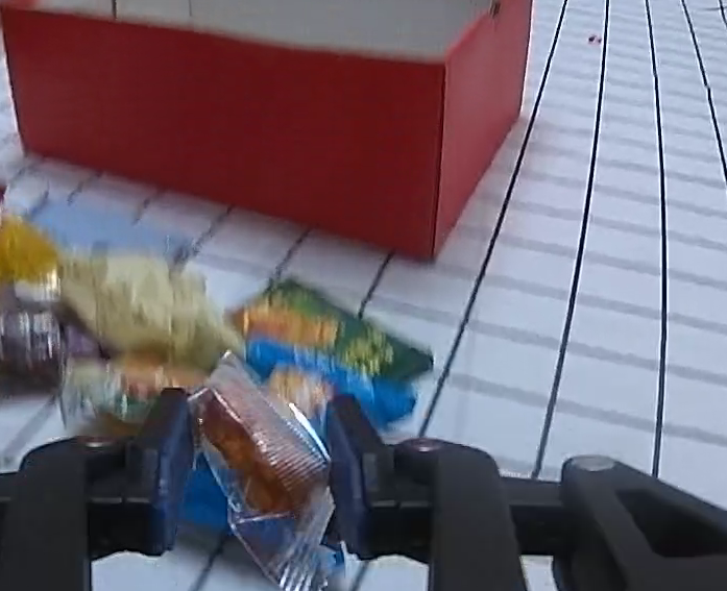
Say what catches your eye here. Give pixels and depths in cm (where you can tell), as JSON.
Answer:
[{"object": "red box", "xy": [268, 114], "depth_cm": 37.4}, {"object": "small clear-wrapped orange snack", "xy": [263, 463]}]

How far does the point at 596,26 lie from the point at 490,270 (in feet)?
1.48

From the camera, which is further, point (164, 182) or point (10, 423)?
point (164, 182)

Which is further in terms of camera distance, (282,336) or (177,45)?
(177,45)

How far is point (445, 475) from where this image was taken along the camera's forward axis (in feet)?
0.31

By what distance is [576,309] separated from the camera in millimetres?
368

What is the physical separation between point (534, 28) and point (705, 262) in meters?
0.39

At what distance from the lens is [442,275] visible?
0.39m

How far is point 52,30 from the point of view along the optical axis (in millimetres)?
397

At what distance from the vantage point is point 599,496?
0.282 ft

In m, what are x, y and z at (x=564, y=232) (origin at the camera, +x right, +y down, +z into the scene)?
(0.112, -0.033, 0.422)

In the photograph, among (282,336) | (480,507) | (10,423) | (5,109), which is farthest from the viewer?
(5,109)

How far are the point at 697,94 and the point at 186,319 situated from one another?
492 mm

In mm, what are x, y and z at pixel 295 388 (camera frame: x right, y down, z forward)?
(-23, 32, 266)

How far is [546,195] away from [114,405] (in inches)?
11.50

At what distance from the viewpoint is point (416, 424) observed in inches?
12.10

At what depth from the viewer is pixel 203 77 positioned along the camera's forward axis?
374mm

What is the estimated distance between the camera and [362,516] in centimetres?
10.0
